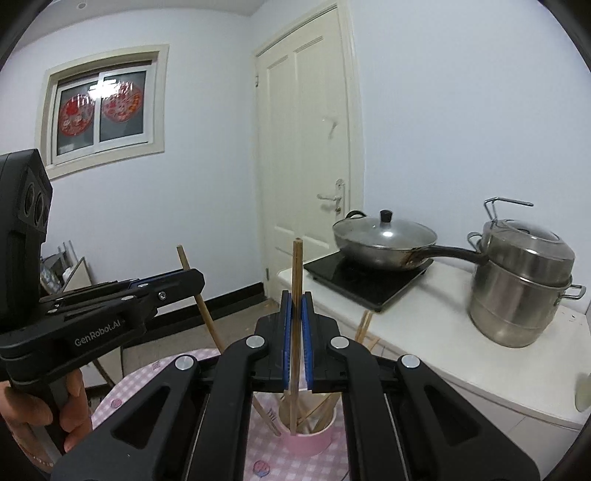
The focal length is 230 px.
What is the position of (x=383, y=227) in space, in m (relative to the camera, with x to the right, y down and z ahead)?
(0.260, -0.041, 0.635)

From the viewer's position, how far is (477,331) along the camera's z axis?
0.37 metres

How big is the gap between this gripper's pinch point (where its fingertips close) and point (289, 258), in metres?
1.44

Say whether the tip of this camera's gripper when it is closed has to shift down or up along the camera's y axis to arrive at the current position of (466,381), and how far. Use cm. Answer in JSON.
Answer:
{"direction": "down", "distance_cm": 21.3}

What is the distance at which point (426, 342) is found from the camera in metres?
0.38

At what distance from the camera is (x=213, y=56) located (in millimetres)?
1216

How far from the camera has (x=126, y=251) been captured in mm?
1251

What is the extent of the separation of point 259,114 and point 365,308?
150.5cm

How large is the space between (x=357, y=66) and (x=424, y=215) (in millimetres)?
710

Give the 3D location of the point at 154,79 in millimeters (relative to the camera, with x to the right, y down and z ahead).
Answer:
(-1000, -1151, 1088)

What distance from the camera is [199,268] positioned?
1.61 meters

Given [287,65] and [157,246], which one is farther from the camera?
[157,246]

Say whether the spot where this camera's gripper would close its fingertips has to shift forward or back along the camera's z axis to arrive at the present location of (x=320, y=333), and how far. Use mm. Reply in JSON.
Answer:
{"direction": "back", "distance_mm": 43}

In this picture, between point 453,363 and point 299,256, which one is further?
point 453,363

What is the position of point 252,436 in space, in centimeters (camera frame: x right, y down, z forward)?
(-7.1, 32.6, 27.5)

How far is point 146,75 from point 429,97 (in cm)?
174.4

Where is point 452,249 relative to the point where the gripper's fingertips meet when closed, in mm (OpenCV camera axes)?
(317, -21, 252)

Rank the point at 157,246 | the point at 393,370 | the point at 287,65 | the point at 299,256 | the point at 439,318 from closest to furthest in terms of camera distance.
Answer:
the point at 393,370 → the point at 299,256 → the point at 439,318 → the point at 287,65 → the point at 157,246

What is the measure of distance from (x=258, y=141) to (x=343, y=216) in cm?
92.6

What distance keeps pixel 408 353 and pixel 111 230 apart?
166.5 centimetres

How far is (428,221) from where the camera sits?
0.74 meters

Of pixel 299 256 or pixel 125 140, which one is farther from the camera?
pixel 125 140

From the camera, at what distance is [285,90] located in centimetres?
118.6

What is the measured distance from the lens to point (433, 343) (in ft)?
1.22

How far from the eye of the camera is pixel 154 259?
1.39 m

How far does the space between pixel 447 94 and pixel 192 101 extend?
1515 millimetres

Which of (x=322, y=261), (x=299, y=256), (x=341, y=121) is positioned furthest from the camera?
(x=341, y=121)
